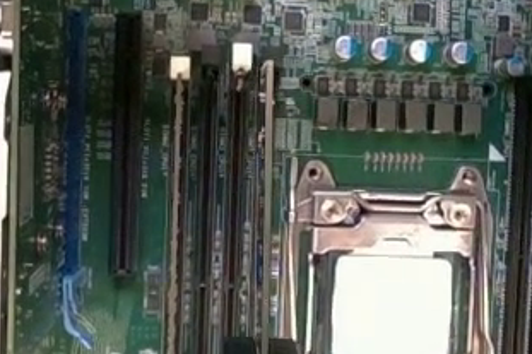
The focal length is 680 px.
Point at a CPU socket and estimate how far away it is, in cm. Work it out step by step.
Location: (390, 265)
Opposite edges: (283, 291), (490, 291)
Size in pixels = 490 - 283 = 207 px
True size ≈ 7.5 cm
Distance = focal length · true size / size in pixels = 680 · 7.5 / 207 = 24.6 cm
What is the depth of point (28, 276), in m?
0.181
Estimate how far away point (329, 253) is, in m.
0.237
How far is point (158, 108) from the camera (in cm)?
23.9
